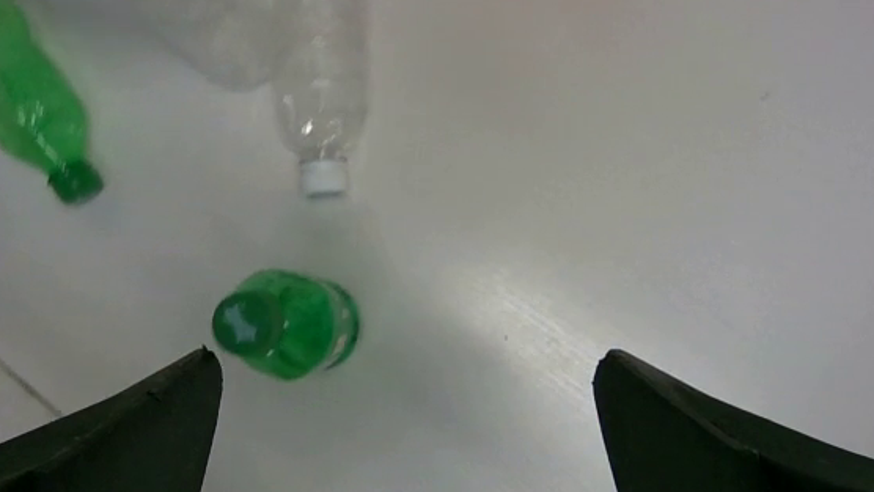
Right now, the white-capped bottle at pixel (321, 77) is three hundred forty-three millimetres from the gripper tips.
Straight-line range from the fingertips to the green bottle at pixel (24, 99): four hundred nine millimetres.
